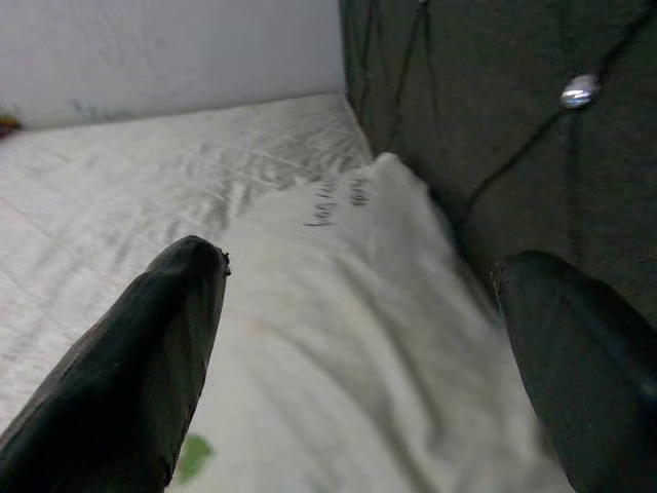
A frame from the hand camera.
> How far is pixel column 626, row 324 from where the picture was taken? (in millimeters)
roughly 67 millimeters
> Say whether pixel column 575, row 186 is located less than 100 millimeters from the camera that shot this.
no
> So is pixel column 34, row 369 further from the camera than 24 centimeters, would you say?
yes
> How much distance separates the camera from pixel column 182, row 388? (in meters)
roughly 0.075 meters
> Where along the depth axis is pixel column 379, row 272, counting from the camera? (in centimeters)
roughly 36.6 centimeters
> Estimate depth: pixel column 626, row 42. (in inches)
roughly 7.9 inches
